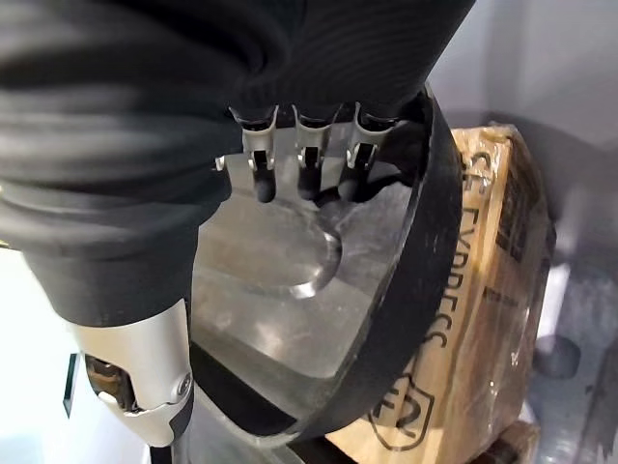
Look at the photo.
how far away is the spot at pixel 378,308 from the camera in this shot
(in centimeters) about 9.6 cm
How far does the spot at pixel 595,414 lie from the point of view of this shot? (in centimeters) about 38.0 cm
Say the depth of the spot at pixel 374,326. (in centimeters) about 9.7 cm
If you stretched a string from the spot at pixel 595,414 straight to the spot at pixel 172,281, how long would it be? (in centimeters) about 55.5 cm
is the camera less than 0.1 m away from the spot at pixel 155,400 yes
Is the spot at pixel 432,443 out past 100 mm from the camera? yes
